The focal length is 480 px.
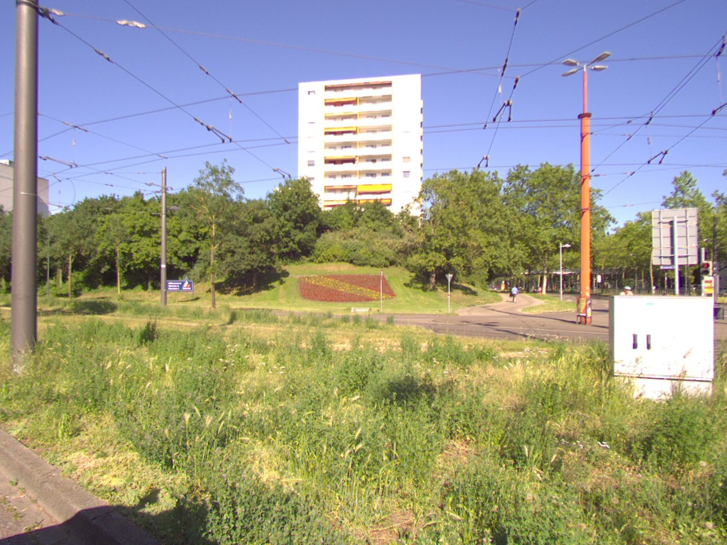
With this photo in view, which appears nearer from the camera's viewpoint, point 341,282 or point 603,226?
point 341,282

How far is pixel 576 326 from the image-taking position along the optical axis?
23.5 meters

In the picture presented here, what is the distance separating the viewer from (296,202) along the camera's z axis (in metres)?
52.7

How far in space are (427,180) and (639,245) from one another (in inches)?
1446

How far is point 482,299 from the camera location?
168 feet

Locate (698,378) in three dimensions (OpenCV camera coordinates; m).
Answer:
(4.33, 1.34, 6.64)

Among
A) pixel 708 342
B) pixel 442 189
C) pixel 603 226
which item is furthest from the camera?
pixel 603 226

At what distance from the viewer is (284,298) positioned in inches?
1769

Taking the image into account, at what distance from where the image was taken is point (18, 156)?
262 inches

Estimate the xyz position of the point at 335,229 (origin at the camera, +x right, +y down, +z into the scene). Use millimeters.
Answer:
(-3478, -5052, 58865)

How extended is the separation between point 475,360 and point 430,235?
36400mm

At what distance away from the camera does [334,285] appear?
4800cm

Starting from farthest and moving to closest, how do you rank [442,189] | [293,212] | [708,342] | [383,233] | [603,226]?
[603,226] > [383,233] > [293,212] > [442,189] > [708,342]

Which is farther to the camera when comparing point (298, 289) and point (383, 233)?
point (383, 233)

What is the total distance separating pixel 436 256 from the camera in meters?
45.0

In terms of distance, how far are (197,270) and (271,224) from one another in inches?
598

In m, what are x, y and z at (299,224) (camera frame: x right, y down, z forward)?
(-7.07, -5.08, 52.92)

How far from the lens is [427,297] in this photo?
153 ft

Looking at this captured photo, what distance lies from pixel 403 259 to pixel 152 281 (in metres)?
29.0

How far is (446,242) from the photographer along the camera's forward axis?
44659 mm

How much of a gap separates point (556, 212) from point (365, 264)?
1268 inches

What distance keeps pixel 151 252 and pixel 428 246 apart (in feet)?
95.7

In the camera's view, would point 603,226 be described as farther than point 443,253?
Yes
